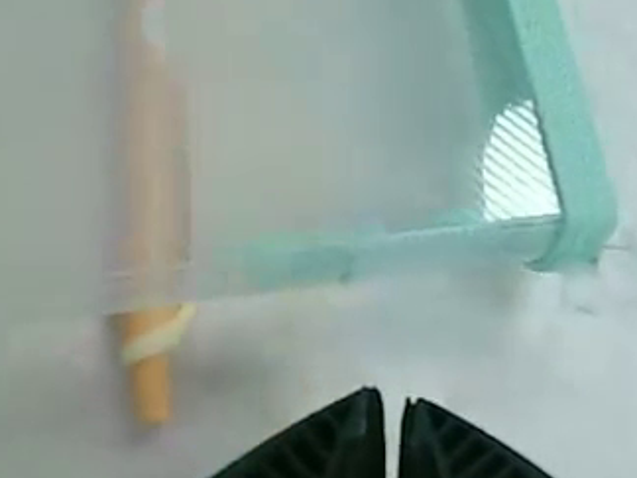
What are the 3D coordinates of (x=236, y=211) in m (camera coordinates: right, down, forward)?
(-0.015, -0.005, 0.173)

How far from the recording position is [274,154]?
0.580ft

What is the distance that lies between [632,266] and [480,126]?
0.042 meters

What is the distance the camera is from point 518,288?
17.2 cm

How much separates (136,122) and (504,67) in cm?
7.5

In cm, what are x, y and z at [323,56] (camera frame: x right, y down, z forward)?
(0.1, -3.7, 18.4)

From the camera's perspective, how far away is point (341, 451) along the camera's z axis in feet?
0.389

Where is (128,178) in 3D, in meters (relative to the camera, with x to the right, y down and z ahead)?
(-0.035, -0.011, 0.174)

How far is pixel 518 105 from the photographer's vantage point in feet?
0.599

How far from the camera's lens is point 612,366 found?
0.550 ft

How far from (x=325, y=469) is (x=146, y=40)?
0.103 meters

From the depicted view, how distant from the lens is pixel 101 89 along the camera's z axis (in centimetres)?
17.9

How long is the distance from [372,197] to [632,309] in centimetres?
5.7

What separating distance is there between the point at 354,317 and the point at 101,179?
0.177 ft

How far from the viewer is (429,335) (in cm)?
16.8

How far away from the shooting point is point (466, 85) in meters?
0.183

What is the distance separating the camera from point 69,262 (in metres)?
0.169
